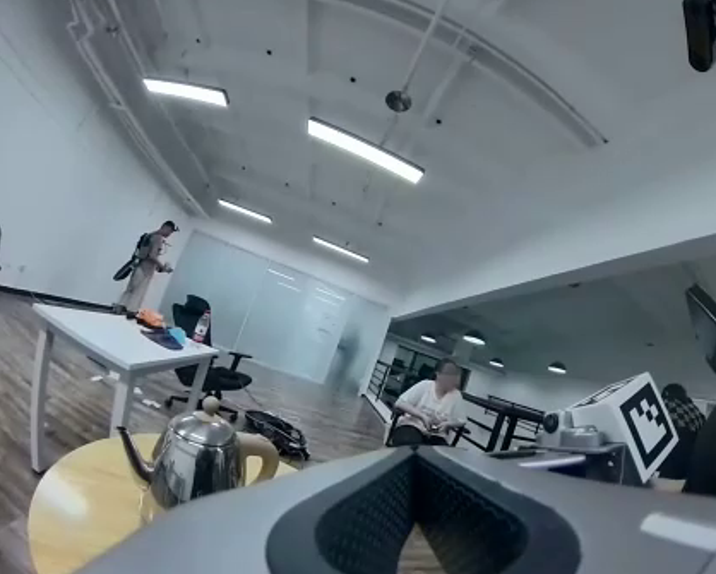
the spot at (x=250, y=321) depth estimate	5.93 metres.
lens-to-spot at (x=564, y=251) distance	1.83 metres.
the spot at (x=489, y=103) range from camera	2.14 metres.
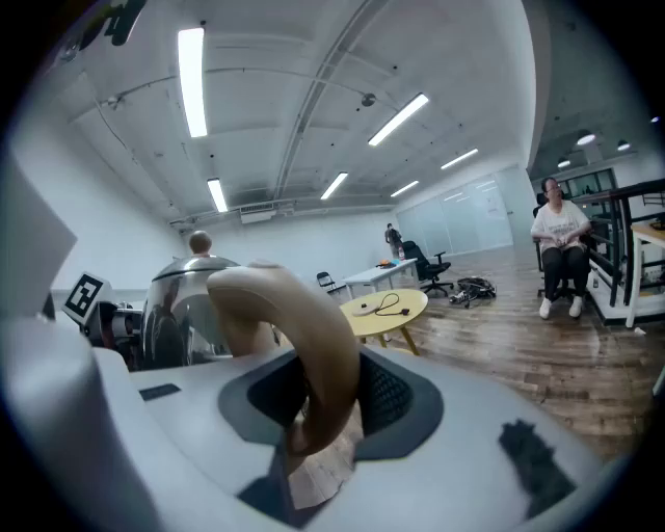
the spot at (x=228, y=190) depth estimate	3.21 metres.
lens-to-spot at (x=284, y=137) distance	2.39 metres.
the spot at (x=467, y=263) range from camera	3.56 metres.
